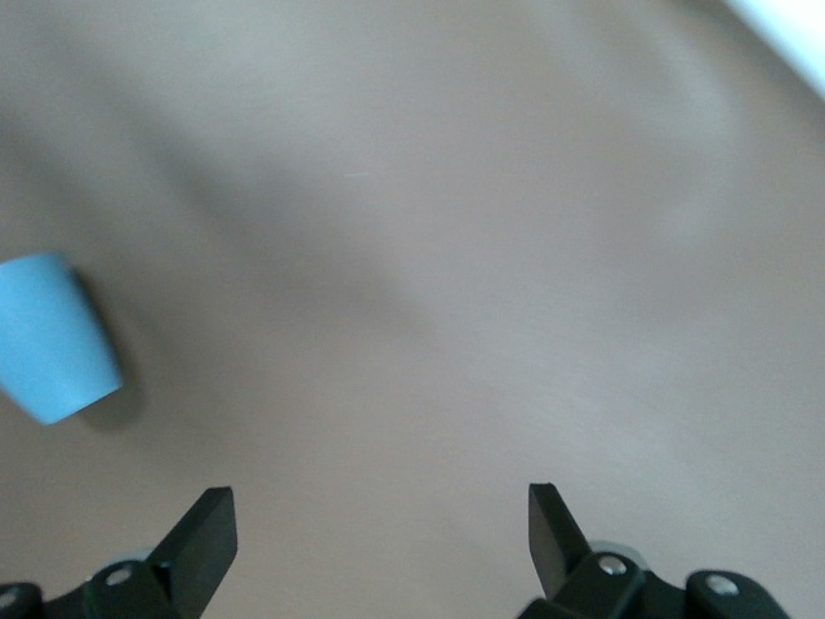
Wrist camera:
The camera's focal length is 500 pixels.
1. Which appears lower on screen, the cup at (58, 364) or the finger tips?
The finger tips.
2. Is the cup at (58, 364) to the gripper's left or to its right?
Left.
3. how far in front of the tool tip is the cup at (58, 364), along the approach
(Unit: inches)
7 inches.
